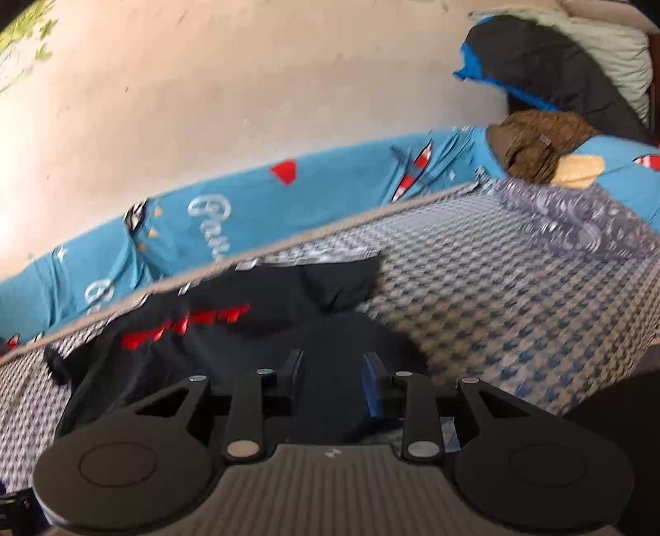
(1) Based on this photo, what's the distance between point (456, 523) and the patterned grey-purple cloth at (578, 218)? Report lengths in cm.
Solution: Around 43.9 cm, point to point.
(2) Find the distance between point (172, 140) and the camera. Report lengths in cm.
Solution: Its depth is about 57.7 cm.
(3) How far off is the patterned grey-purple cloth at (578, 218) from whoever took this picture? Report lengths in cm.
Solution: It's roughly 31.1 cm from the lens.
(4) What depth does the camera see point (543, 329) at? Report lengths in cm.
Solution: Close to 25.5 cm.
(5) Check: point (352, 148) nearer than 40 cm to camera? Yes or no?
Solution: no
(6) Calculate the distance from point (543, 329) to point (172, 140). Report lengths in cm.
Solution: approx 75.8 cm
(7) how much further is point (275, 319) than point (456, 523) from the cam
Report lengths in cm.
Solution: Just about 34.1 cm.
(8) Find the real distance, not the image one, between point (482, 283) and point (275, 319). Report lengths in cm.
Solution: Best guess: 26.3 cm.
